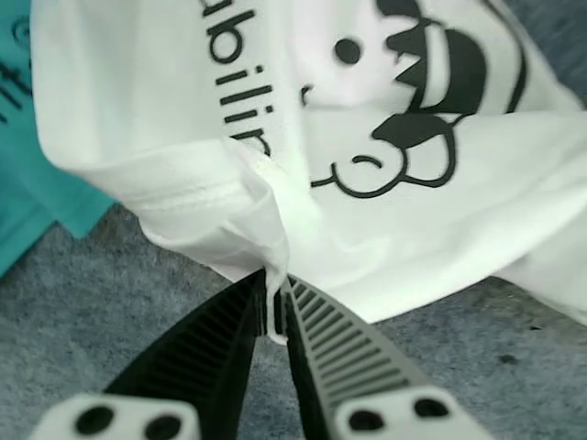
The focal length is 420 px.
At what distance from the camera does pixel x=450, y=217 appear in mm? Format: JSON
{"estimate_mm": 168}
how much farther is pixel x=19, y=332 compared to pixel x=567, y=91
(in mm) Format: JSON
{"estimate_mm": 53}
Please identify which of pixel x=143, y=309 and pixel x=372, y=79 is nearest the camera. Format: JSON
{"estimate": "pixel x=372, y=79"}
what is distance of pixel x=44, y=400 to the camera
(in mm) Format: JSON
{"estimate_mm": 252}
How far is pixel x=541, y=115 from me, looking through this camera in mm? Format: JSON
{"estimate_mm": 169}
